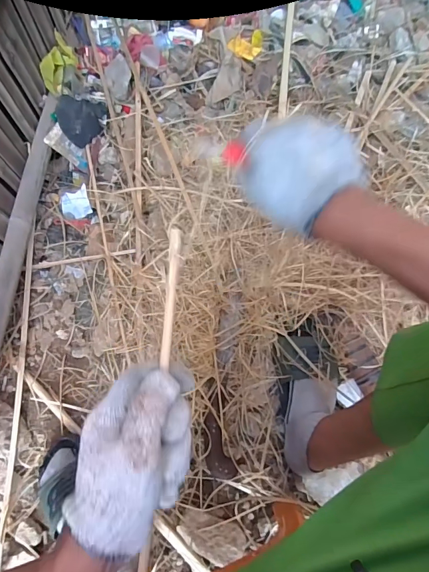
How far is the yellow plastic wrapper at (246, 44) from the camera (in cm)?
93.0
